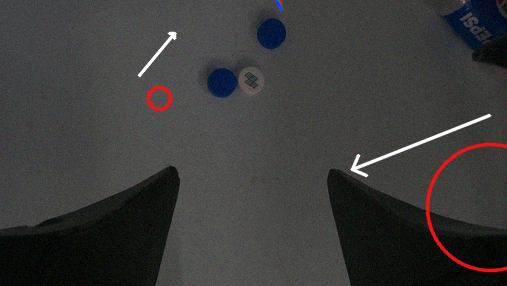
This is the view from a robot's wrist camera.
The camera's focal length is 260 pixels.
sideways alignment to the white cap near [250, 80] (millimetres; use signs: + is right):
-2
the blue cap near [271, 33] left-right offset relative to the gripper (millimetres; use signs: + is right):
+21
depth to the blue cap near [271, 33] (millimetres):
275
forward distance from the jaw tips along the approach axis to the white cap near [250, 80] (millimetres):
144
